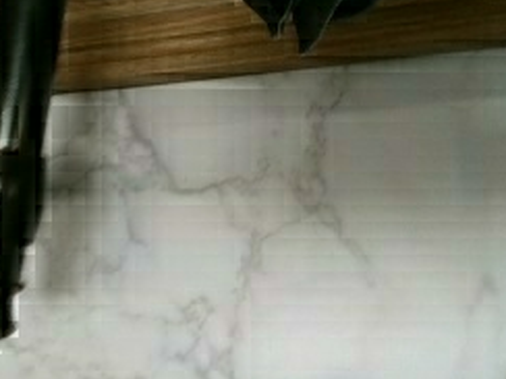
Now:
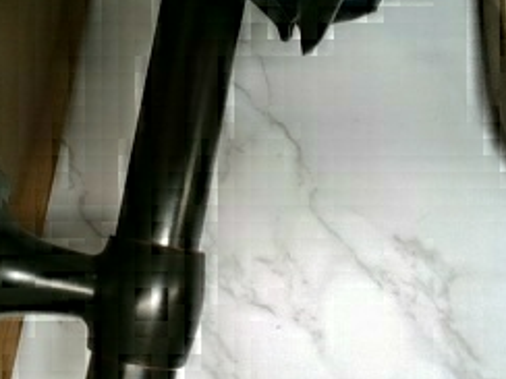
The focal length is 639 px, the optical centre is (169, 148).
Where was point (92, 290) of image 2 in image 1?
moved
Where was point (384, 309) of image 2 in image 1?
out of view
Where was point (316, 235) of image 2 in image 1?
out of view
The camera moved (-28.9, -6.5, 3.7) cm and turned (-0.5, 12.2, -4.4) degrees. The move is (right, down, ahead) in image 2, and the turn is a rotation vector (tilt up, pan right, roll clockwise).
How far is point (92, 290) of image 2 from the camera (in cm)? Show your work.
Same point in image 1: it moved, so can't triangulate
Depth by eye ≈ 13.0 cm
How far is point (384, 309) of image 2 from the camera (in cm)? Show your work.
Same point in image 1: out of view, so can't triangulate
Depth by eye ≈ 23.0 cm
